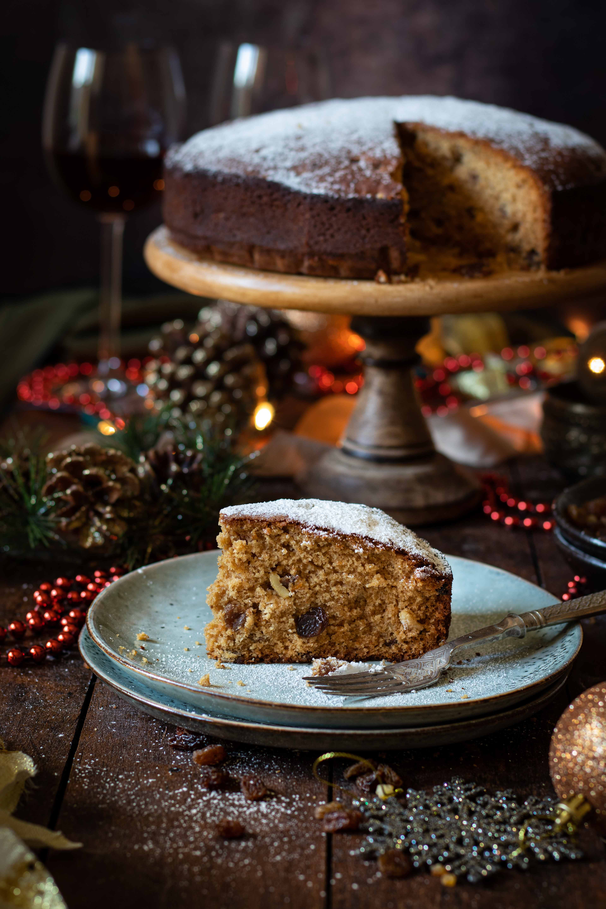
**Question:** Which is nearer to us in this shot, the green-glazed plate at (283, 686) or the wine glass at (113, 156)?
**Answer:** the green-glazed plate

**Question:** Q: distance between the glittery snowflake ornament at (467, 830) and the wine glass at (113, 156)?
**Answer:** 52.6 centimeters

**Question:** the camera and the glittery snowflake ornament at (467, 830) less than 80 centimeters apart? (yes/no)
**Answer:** yes

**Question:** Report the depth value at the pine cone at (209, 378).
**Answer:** 88.3 centimeters

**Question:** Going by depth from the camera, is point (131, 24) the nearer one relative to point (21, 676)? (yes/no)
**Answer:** no

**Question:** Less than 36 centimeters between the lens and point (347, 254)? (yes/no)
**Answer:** no

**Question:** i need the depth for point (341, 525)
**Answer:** 61.4 centimeters

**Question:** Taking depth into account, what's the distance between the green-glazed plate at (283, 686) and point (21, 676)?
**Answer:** 12.4 centimeters

